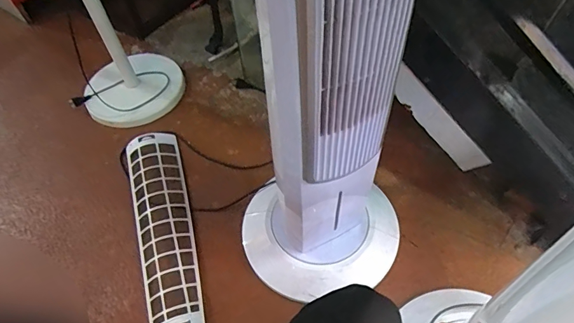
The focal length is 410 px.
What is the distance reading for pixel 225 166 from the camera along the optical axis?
1.076 meters

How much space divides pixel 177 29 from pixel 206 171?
632mm

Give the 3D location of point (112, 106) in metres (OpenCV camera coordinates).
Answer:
(-0.510, -0.160, 1.198)

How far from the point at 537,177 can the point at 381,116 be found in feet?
1.752

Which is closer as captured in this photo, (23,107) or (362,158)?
(362,158)

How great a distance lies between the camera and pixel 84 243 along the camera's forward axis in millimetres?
961

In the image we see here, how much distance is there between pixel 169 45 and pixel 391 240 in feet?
3.370

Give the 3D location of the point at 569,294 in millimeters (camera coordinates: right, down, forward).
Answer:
(250, 118, 357)

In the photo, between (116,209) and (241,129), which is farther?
(241,129)

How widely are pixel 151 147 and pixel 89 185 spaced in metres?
0.184

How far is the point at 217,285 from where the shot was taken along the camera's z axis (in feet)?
2.937

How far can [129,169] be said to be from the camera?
1043mm

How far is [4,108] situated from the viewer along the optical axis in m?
1.271

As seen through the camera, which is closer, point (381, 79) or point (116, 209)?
point (381, 79)

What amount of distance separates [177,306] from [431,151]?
0.677m

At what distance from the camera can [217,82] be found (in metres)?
1.252

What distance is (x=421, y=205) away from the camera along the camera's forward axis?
3.143ft

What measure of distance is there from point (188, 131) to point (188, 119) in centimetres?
4.2

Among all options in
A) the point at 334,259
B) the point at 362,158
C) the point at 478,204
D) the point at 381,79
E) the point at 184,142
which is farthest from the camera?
the point at 184,142

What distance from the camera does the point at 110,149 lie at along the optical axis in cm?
111.9

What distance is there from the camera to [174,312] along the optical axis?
79.9cm

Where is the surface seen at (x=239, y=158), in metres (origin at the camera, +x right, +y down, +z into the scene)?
(-0.126, -0.007, 1.085)

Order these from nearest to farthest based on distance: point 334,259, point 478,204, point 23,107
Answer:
point 334,259 < point 478,204 < point 23,107
